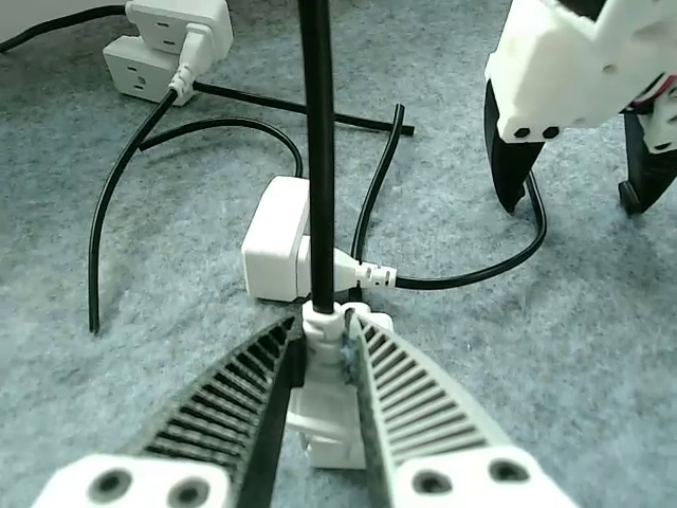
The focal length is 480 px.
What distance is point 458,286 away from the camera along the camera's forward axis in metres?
0.189

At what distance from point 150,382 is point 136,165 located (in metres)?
0.130

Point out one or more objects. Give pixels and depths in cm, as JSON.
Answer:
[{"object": "white outlet socket", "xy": [276, 249], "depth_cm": 17.4}, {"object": "white two-prong plug", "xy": [325, 406], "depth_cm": 12.9}]

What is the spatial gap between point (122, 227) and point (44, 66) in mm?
180

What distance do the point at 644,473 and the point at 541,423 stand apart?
0.033 meters

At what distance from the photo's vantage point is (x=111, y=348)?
0.183 m

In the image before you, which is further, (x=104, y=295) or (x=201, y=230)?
(x=201, y=230)

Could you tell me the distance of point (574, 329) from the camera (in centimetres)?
18.6

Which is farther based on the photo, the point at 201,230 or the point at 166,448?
the point at 201,230

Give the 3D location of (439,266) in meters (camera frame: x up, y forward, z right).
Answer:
(-0.005, 0.205, 0.043)

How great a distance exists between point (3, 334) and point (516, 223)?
0.221m

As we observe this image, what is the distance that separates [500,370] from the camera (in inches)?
6.90

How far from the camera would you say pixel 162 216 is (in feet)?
0.752

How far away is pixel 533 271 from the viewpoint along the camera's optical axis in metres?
0.204

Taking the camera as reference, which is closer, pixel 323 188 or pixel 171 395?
pixel 323 188

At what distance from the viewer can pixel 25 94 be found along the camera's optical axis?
0.992ft

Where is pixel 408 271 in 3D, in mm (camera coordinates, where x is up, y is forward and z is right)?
(-8, 203, 30)

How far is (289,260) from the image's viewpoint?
0.574ft
